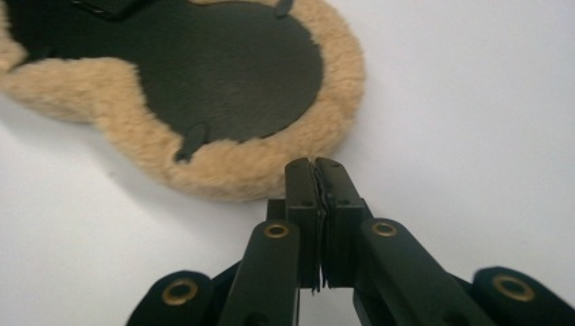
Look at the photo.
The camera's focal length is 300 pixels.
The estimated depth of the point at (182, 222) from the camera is 14.2 cm.
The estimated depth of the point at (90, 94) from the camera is 14.6 cm.
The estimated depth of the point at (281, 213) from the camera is 8.6 cm.
